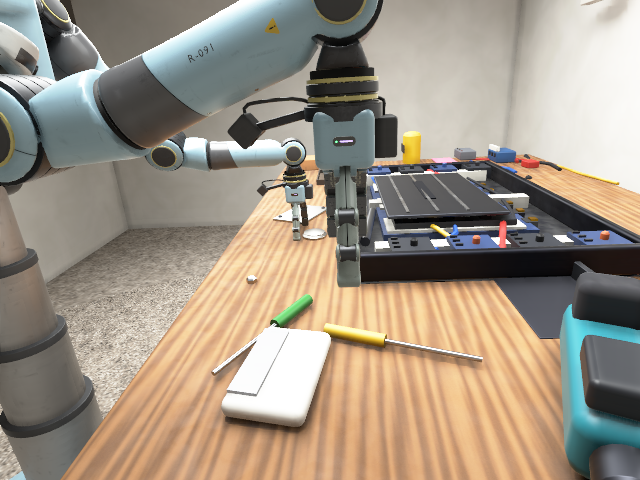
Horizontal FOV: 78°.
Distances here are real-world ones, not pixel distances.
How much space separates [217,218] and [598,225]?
10.422 ft

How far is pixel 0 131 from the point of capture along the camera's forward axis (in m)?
0.33

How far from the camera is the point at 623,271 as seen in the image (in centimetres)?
78.1

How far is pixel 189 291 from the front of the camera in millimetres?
2473

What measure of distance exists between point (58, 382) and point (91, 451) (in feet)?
1.25

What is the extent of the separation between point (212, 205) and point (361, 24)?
136.68 inches

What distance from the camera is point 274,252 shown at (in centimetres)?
100.9

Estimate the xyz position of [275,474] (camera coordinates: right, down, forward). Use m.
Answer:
(-0.048, 0.250, 0.424)

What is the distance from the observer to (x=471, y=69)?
122.34 inches

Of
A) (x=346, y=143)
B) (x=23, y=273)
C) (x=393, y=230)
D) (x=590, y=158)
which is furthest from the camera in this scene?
(x=590, y=158)

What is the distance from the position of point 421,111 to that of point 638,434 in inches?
125.04

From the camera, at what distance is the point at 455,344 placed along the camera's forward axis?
615 mm

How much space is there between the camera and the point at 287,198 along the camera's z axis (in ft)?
3.50

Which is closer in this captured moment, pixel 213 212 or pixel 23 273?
pixel 23 273

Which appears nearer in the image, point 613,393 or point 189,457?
point 613,393

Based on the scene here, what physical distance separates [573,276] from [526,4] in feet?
9.50

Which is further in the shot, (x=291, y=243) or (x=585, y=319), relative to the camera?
(x=291, y=243)

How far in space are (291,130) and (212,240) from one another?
3.732 feet

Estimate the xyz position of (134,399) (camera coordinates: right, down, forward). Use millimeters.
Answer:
(-253, 218, 542)

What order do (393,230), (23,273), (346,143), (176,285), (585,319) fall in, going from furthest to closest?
(176,285)
(393,230)
(23,273)
(585,319)
(346,143)

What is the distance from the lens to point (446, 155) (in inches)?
131.99

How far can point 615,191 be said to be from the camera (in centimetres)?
134.5

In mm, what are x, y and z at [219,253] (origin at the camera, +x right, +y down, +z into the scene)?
(-769, 103, 3037)
